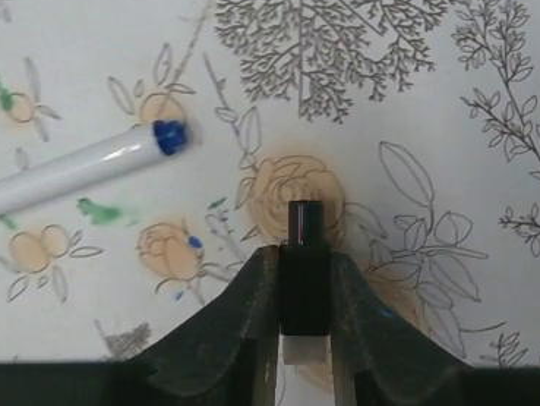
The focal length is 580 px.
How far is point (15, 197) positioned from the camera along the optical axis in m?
0.166

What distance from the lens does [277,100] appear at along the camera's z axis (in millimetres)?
148

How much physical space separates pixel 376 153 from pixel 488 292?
4.8 centimetres

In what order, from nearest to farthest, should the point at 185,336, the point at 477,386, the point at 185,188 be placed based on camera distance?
1. the point at 477,386
2. the point at 185,336
3. the point at 185,188

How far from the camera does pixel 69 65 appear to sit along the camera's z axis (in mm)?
157

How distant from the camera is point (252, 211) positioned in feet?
0.517

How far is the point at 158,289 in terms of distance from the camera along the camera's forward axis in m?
0.170

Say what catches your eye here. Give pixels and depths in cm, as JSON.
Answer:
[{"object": "blue pen", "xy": [30, 189], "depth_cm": 16.5}, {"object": "short black pen cap", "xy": [303, 279], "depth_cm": 14.1}]

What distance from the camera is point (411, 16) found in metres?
0.136

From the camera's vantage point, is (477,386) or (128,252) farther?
(128,252)

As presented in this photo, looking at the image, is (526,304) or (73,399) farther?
(526,304)

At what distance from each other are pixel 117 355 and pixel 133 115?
74mm

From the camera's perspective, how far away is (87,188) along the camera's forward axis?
6.55 inches

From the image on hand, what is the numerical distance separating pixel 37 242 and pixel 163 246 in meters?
0.039

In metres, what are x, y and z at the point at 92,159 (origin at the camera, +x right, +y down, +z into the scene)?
(-0.047, -0.012, 0.158)

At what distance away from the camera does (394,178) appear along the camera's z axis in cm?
14.7

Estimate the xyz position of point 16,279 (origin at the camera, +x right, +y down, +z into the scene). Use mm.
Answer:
(-76, 23, 179)

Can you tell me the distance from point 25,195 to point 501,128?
5.11 inches
